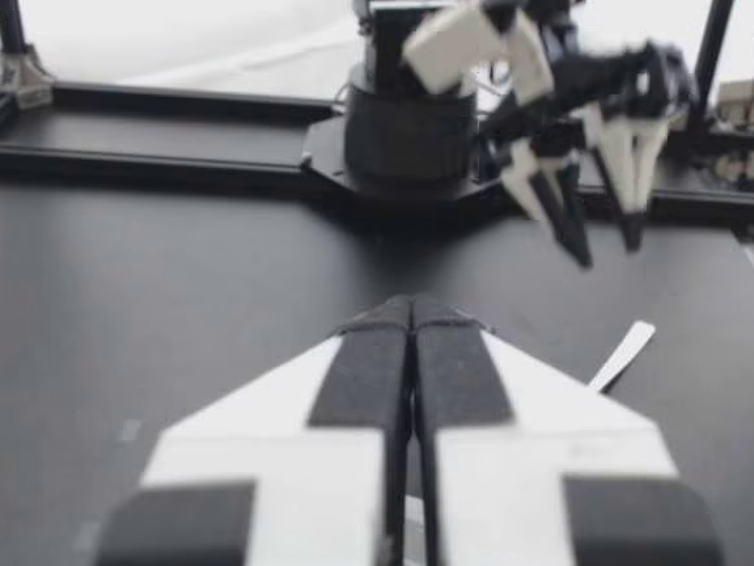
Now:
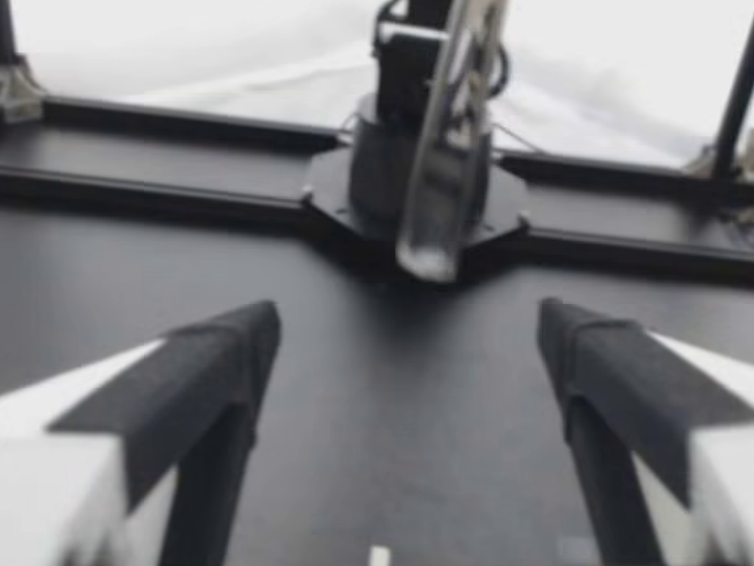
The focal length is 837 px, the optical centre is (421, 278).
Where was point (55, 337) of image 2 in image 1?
[83, 296]
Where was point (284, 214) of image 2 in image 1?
[283, 179]
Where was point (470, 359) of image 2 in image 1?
[462, 300]
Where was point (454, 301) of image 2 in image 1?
[447, 250]
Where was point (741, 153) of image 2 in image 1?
[713, 106]
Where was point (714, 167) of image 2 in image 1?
[687, 119]
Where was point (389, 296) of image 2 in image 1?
[386, 248]
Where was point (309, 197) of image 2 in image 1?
[308, 162]
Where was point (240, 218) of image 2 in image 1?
[244, 185]
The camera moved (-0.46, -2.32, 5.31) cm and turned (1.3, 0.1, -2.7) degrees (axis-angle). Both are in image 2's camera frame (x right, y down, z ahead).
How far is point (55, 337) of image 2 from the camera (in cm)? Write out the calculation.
In image 1: (83, 296)
Lens distortion: small
Without the rotation = (83, 296) rotated by (-1.3, -0.1, 2.7) degrees = (80, 299)
Disparity in y = 299 - 337 = -38 px
Pixels from centre = 299 - 278 = 21 px
Depth = (focal length · move down - pixels from centre · move ahead) / disparity = (837 · (-2.32) - 21 · 5.31) / (-38) = (-1941.84 - 111.51) / (-38) = -2053.35 / (-38) = 54.0 cm
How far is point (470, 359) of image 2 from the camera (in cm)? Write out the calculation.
In image 1: (462, 300)
Lens distortion: small
Without the rotation = (462, 300) rotated by (-1.3, -0.1, 2.7) degrees = (459, 321)
Disparity in y = 321 - 359 = -38 px
Pixels from centre = 321 - 278 = 43 px
Depth = (focal length · move down - pixels from centre · move ahead) / disparity = (837 · (-2.32) - 43 · 5.31) / (-38) = (-1941.84 - 228.33) / (-38) = -2170.17 / (-38) = 57.1 cm
